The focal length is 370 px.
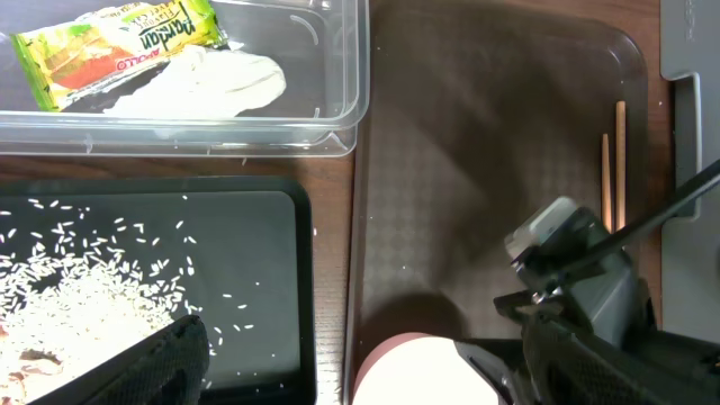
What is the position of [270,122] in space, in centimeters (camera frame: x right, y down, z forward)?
(-5.6, -4.9, 21.9)

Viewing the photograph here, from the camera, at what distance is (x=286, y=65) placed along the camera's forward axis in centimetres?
30.3

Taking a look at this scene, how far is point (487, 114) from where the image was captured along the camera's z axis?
0.35 metres

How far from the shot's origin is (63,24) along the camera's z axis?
252 millimetres

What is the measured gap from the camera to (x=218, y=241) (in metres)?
0.29

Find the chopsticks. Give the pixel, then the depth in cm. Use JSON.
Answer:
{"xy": [621, 169], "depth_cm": 37.4}

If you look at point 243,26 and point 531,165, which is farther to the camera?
point 531,165

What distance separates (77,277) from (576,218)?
13.23 inches

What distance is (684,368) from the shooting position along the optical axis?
16.3cm

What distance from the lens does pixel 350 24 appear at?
229 mm

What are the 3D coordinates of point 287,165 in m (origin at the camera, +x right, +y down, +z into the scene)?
(-0.063, -0.031, 0.304)

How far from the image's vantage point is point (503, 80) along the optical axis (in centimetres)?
35.0

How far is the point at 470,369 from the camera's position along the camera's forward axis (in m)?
0.29

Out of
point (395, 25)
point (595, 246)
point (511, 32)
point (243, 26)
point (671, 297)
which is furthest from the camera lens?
point (671, 297)

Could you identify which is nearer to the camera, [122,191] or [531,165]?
[122,191]

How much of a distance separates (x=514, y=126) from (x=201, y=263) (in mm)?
306

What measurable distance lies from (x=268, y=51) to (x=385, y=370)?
0.27 m

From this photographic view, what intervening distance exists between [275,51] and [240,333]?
232mm

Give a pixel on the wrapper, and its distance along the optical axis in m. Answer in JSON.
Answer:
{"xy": [113, 45], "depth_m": 0.260}
